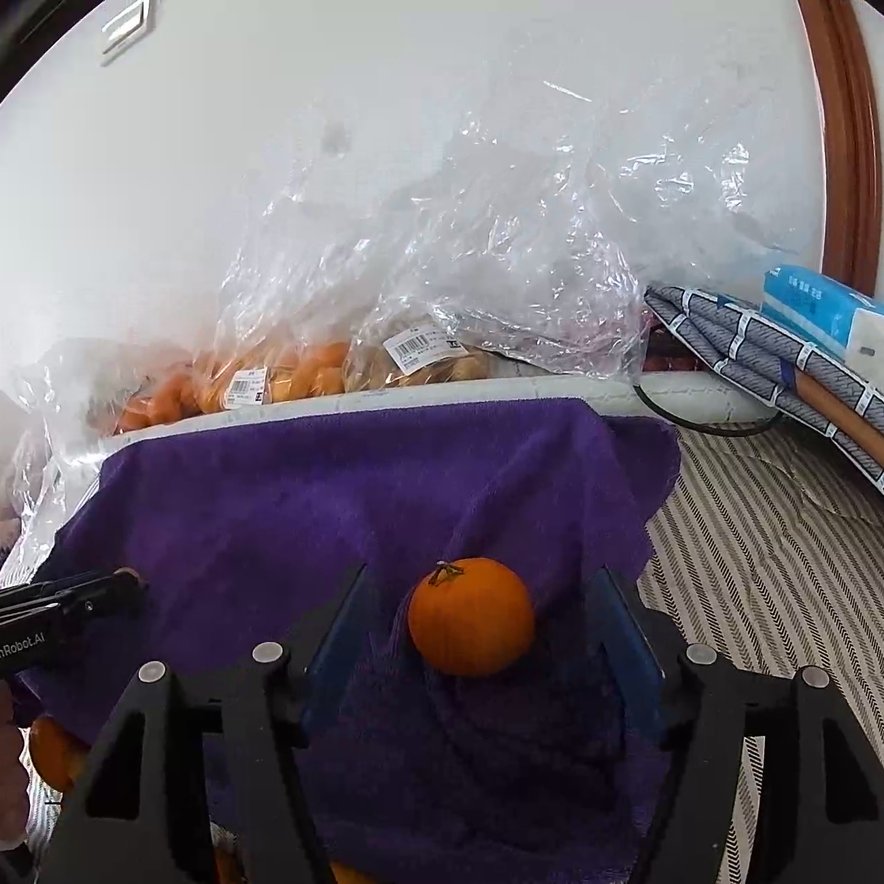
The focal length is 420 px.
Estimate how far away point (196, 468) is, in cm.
23.7
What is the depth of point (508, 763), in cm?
10.8
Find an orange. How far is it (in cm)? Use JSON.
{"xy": [471, 616], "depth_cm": 12.7}
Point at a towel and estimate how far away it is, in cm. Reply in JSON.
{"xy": [341, 511], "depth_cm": 20.8}
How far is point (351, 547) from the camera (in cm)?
18.8
